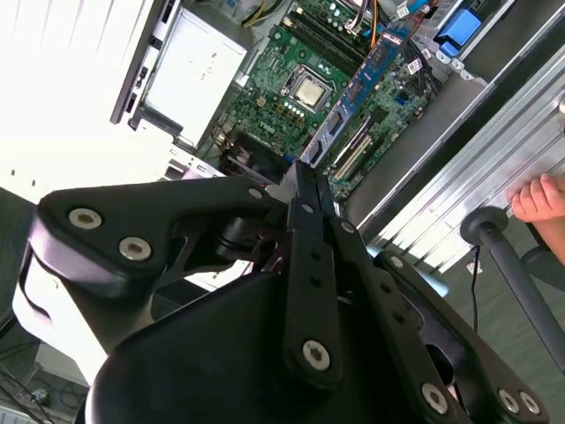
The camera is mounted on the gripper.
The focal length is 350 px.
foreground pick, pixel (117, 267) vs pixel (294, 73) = pixel (117, 267)
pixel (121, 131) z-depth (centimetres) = 42.3
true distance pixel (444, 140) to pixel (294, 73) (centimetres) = 23.6
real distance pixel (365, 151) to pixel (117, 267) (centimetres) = 52.8
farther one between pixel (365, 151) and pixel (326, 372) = pixel (365, 151)
